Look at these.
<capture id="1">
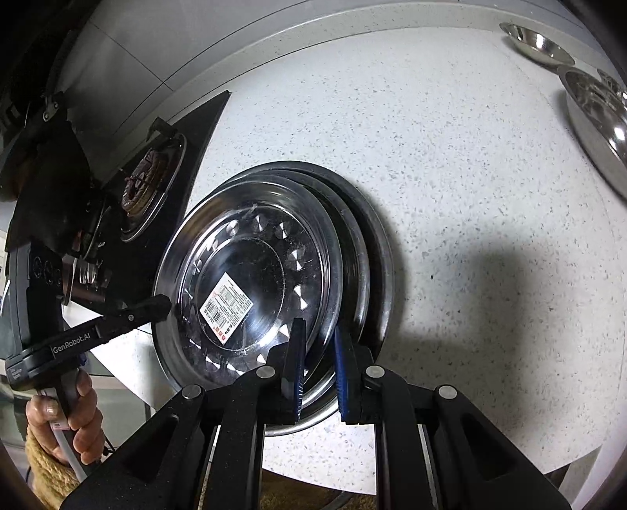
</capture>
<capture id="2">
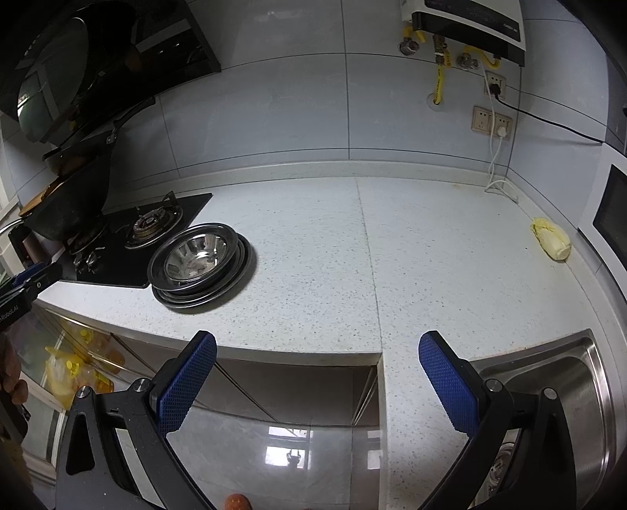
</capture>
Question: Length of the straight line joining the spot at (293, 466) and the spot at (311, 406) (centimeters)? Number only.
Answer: 45.1

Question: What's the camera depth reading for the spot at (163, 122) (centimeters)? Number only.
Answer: 55.0

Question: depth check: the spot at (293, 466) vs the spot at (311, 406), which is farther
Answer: spot at (293, 466)

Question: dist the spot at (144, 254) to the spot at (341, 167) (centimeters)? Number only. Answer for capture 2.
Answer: 57.0

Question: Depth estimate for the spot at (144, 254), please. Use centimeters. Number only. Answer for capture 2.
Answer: 45.9

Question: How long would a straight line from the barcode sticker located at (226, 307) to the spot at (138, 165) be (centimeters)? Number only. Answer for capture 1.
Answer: 36.6

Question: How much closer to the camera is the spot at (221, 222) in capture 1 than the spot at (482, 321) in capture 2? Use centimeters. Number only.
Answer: 10.6

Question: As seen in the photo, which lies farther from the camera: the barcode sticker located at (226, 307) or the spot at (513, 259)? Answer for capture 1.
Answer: barcode sticker located at (226, 307)

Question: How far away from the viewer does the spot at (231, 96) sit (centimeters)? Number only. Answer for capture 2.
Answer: 51.8

